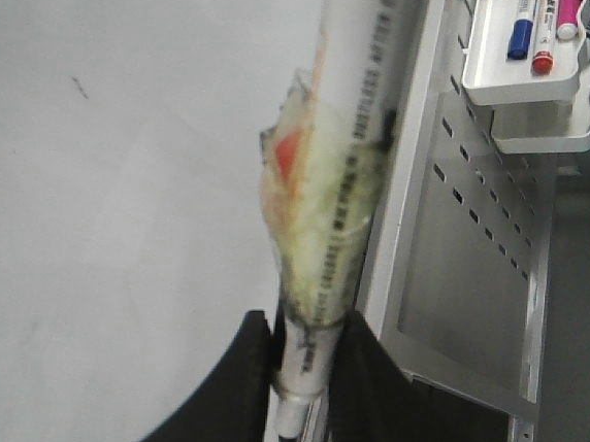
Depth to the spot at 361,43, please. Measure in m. 0.073 metres.
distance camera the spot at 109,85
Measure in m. 0.164 metres.
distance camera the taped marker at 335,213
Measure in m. 0.087 metres.
